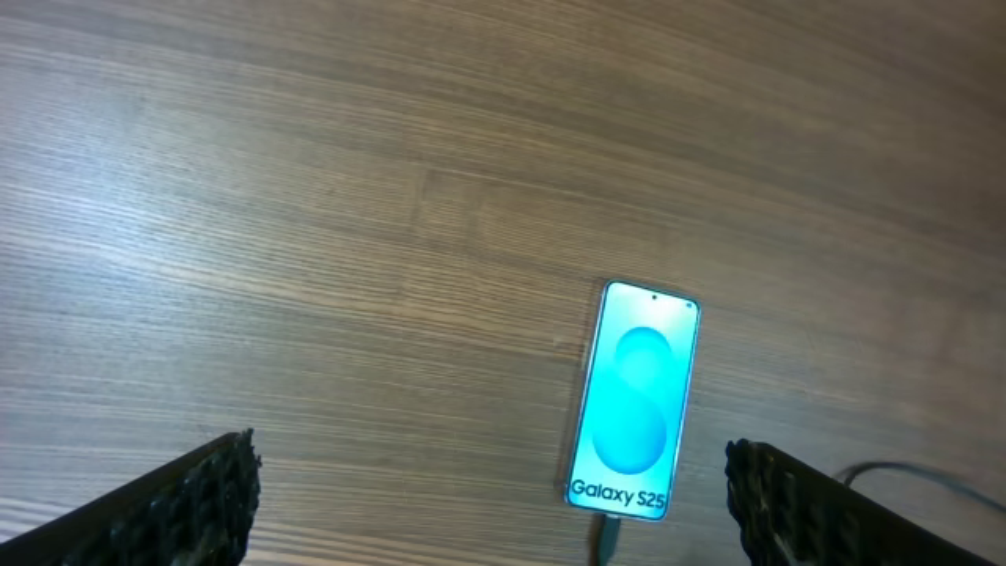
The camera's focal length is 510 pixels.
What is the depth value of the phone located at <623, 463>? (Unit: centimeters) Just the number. 32.3
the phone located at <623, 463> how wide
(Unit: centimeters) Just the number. 6.9
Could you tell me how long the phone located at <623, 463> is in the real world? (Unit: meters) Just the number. 0.145
